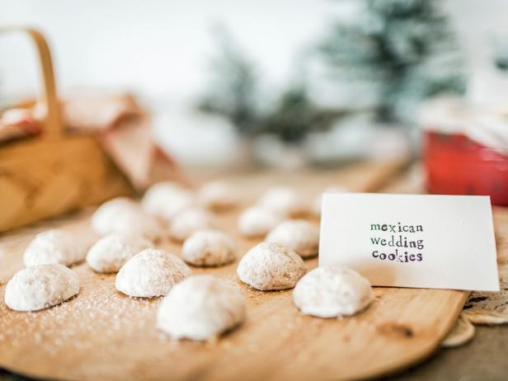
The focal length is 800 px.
Prompt: distance from camera to the round white cookie @ (200, 308) (millimeters)?
Response: 350

Prompt: gripper aperture needed for the round white cookie @ (200, 308) (millimeters)?
Response: 39

Prompt: how long is the folded paper card @ (411, 239)
In millimeters, please.
Response: 87

Prompt: I want to know how far the folded paper card @ (411, 239) is from the camera. In millimeters, please.
Response: 399

